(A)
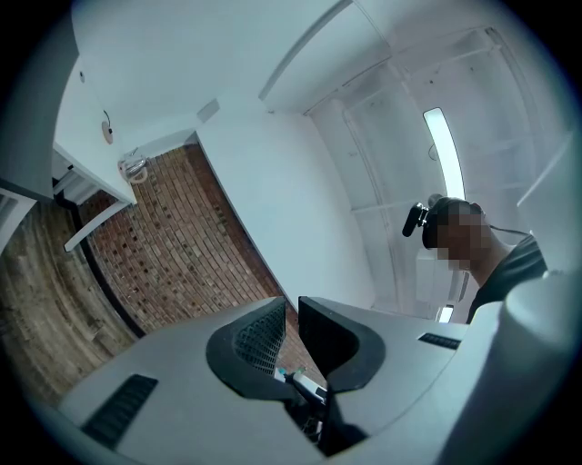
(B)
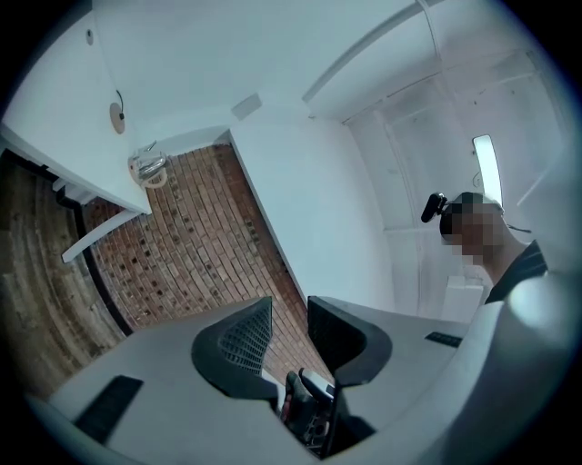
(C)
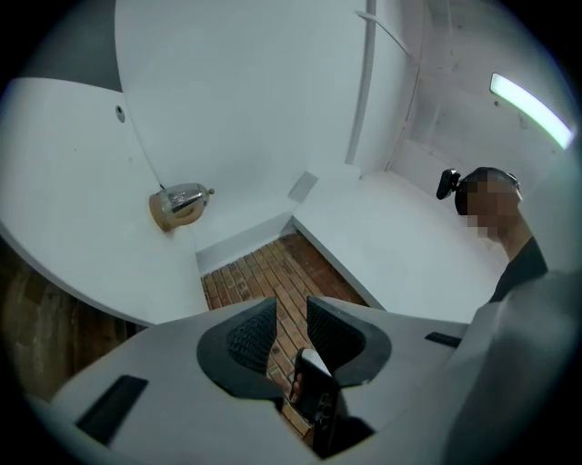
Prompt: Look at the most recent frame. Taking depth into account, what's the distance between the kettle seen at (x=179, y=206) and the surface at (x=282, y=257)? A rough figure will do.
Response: 2 ft

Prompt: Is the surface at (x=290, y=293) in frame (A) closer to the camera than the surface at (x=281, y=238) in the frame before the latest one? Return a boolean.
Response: false

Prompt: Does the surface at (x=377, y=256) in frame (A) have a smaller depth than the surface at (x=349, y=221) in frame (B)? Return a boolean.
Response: false

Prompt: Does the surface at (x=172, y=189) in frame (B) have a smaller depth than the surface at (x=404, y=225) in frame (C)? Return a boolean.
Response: true

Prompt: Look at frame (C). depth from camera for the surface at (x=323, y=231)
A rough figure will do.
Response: 3 ft

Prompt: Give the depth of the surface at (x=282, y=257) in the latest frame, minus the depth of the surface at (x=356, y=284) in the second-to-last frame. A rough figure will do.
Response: -2 ft

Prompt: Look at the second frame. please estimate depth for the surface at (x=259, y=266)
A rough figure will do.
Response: 3 ft

